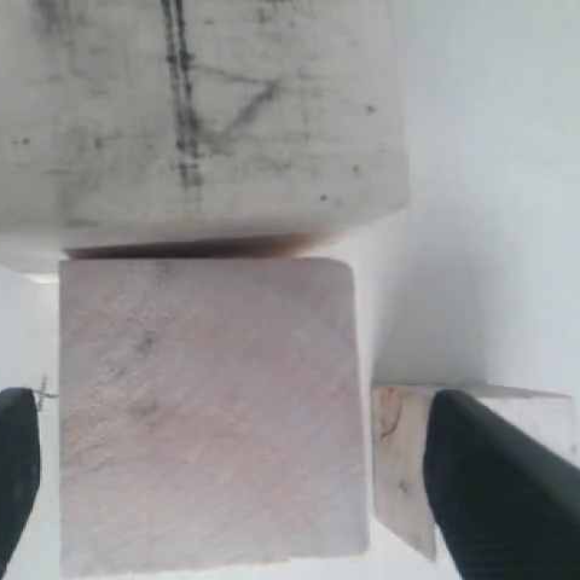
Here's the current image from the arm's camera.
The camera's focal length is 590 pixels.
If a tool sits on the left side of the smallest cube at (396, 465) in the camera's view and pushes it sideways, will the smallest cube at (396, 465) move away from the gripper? yes
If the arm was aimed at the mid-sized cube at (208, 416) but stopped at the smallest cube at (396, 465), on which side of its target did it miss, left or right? right
